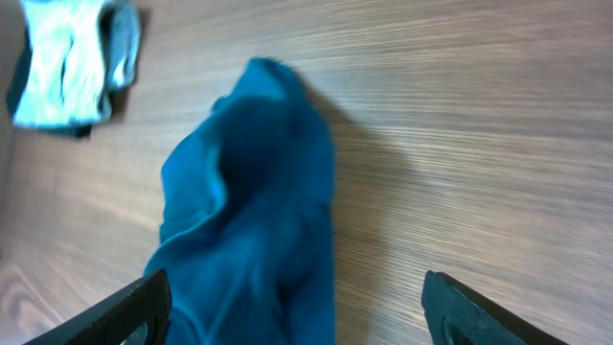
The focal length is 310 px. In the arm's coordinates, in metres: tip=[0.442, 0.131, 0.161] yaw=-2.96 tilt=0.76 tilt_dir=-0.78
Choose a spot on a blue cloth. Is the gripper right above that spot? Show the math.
Blue cloth: at (212, 249)
Spot straight below the gripper: (409, 249)
Gap right in the image ≈ -0.114 m
Gap up in the image ≈ 0.002 m
Image right, in the arm's axes = (cos(yaw), sin(yaw)) = (cos(-2.96), sin(-2.96)) = (-0.984, -0.181)
Image up, in the arm's axes = (-sin(yaw), cos(yaw)) = (0.181, -0.984)
Move = gap right × image right + gap up × image up = -0.114 × (-0.984, -0.181) + 0.002 × (0.181, -0.984) = (0.113, 0.019) m
Target = tip + move = (0.442, 0.131) + (0.113, 0.019) = (0.555, 0.150) m
Length of the move = √(0.113² + 0.019²) = 0.115 m
Lined up (within 0.02 m)? 0.115 ≥ 0.02, so no
